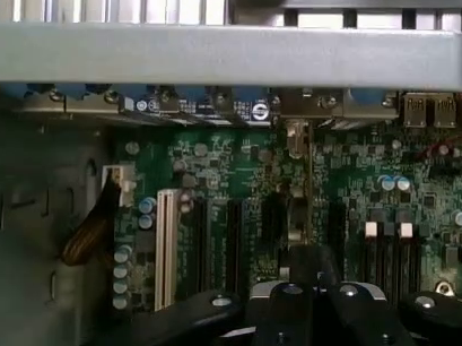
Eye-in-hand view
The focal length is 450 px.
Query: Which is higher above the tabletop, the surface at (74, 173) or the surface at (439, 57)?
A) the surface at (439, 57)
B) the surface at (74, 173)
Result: A
